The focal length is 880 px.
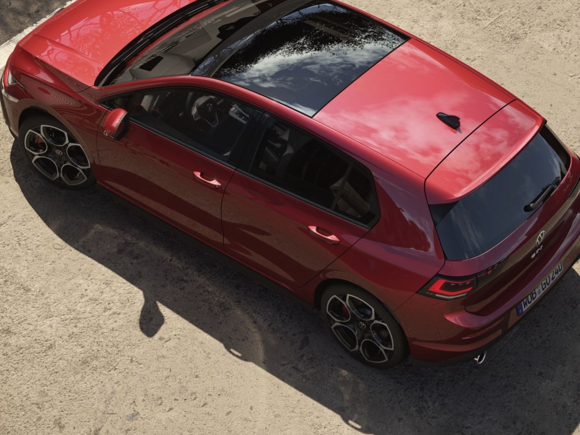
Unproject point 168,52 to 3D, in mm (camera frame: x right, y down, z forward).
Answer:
(-891, -1203, 6429)

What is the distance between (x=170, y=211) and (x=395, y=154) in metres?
1.88

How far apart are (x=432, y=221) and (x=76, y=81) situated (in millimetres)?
2902

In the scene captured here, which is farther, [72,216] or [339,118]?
[72,216]

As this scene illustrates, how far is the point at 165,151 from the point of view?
6.16m

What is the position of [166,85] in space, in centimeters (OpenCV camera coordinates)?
(-85, -91, 608)

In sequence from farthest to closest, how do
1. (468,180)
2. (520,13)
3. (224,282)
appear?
(520,13)
(224,282)
(468,180)

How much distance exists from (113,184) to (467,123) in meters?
2.73

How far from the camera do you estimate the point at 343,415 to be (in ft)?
19.4

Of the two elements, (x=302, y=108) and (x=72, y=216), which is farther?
(x=72, y=216)

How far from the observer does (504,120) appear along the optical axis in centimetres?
572

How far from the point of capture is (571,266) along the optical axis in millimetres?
6603

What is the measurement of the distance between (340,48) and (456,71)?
0.83 metres

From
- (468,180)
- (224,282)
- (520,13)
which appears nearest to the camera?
(468,180)

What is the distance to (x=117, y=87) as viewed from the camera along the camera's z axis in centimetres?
630

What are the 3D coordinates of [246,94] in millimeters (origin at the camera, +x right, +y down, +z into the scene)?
(-288, -809, 5787)

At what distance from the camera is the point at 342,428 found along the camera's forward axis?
5859 mm

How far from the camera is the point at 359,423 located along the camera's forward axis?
5.89 m

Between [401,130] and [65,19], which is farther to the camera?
[65,19]

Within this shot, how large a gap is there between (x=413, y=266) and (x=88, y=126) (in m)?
2.68

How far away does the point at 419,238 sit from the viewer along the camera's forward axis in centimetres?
537

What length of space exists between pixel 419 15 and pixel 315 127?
376 centimetres

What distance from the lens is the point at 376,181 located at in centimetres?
544
